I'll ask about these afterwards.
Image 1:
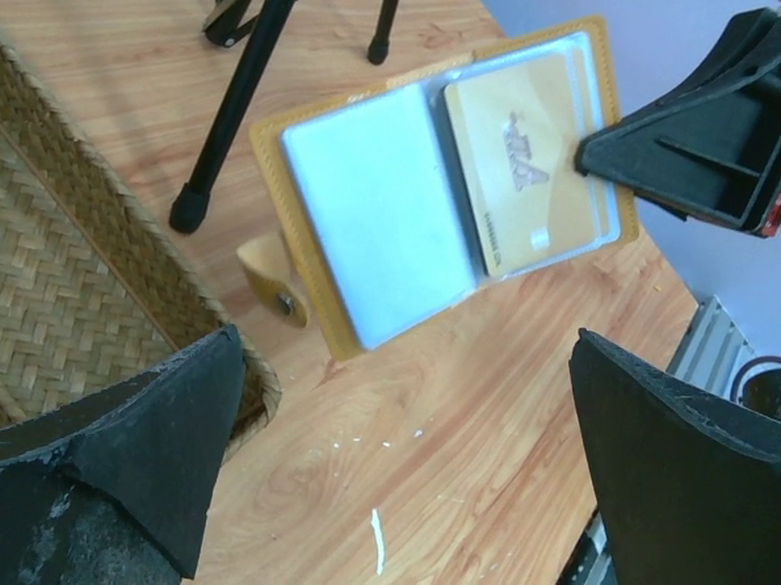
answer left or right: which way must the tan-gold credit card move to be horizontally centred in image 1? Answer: left
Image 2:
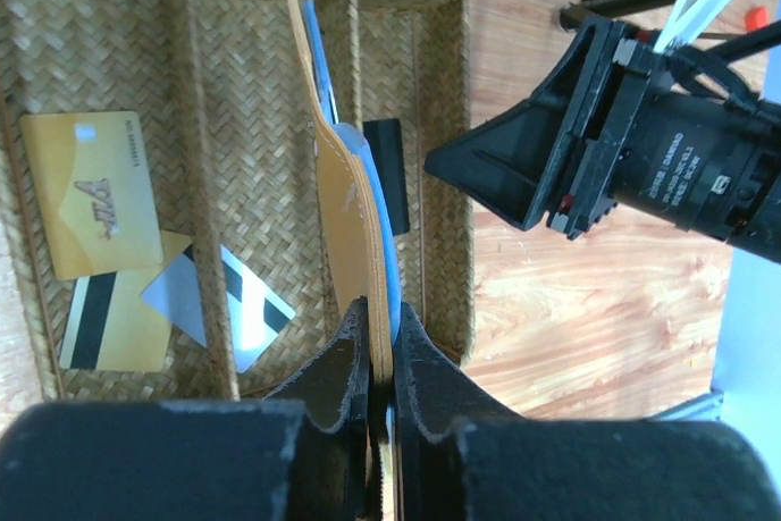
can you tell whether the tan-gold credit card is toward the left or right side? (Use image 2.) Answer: left
